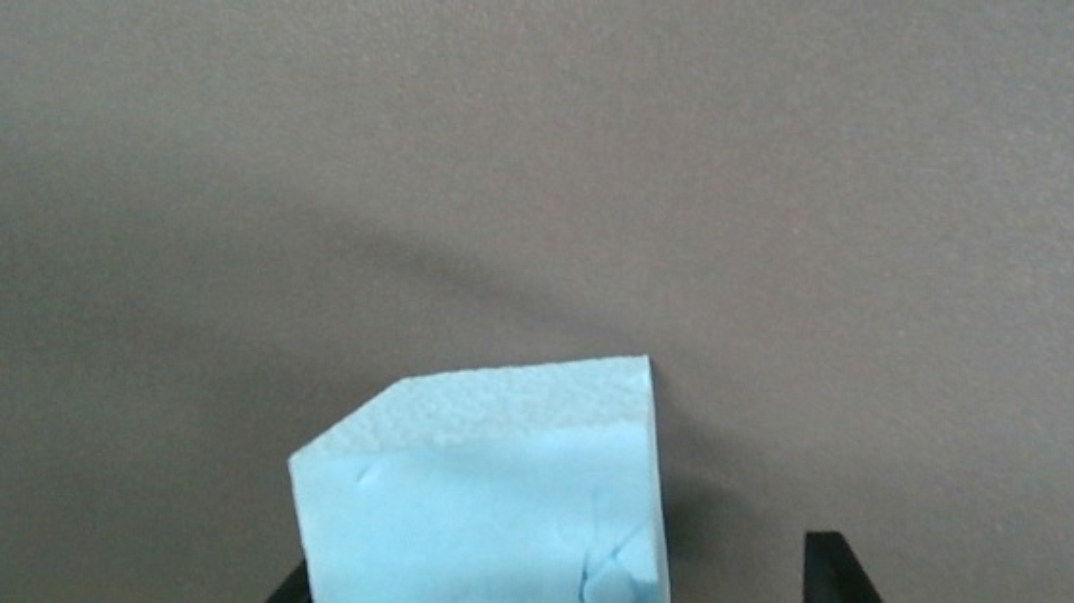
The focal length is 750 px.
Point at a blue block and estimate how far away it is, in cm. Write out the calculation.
Pixel: (485, 546)
Edge pixels: (312, 583), (664, 553)
Apparent size = √((664 − 312)² + (583 − 553)²) = 353 px
Actual size ≈ 5.7 cm
Distance = focal length × actual size ÷ apparent size = 750 × 5.7 ÷ 353 = 12.1 cm
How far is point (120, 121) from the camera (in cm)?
16.7
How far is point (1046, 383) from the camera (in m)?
0.172
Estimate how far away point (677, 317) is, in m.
0.171
